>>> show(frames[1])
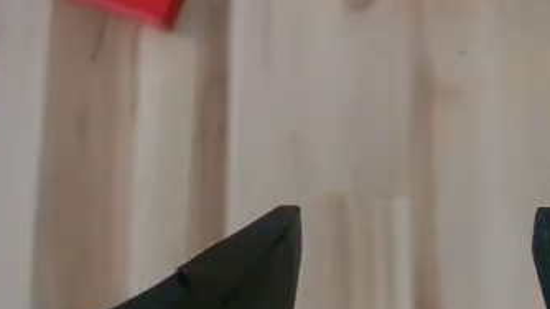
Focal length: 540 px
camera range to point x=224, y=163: 26 centimeters
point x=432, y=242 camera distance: 25 centimeters
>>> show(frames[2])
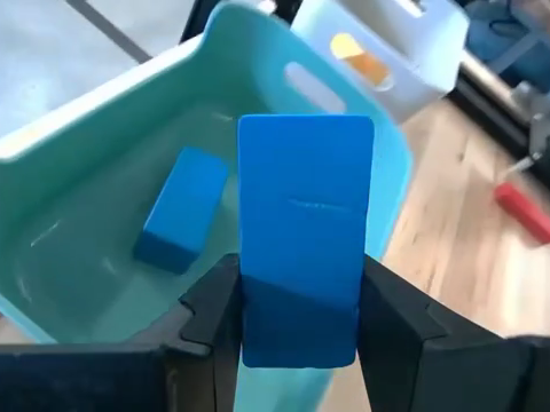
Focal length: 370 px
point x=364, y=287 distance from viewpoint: 9 centimeters
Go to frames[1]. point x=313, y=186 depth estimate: 26 centimeters
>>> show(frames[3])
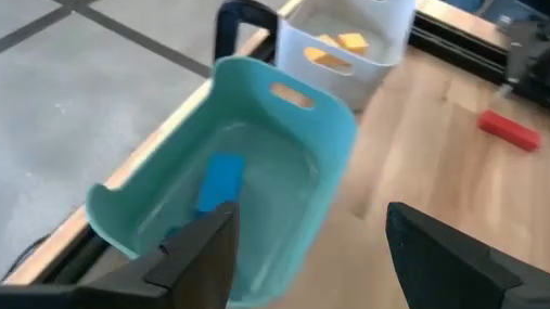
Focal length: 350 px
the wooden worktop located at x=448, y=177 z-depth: 39 centimeters
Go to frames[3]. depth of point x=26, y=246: 107 centimeters
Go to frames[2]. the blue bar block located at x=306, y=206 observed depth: 9 centimeters
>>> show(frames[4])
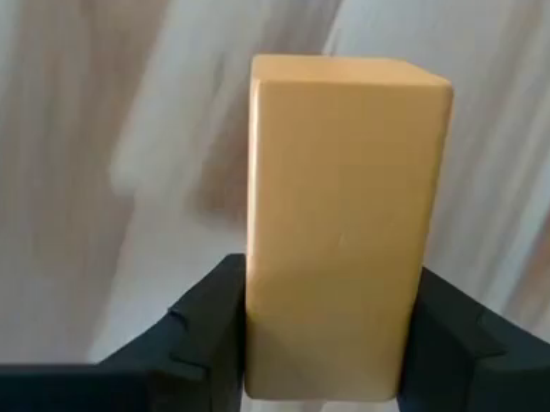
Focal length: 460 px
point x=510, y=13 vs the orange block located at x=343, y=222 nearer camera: the orange block located at x=343, y=222
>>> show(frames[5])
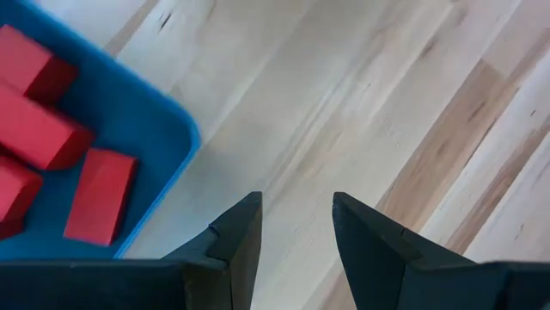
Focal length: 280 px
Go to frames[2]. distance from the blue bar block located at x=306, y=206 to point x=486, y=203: 37 centimeters
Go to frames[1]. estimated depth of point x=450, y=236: 24 centimeters
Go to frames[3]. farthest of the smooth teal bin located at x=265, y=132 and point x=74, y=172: point x=74, y=172
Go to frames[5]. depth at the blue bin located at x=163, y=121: 20 centimeters
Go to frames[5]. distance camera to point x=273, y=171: 21 centimeters
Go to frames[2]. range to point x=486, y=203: 39 centimeters
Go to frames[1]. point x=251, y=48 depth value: 27 centimeters
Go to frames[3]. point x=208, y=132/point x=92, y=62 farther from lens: point x=92, y=62
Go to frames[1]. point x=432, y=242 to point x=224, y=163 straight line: 11 centimeters
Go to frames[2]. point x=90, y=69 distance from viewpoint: 128 centimeters
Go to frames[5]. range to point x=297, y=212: 21 centimeters
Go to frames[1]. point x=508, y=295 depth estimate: 24 centimeters
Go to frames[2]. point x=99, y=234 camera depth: 19 centimeters
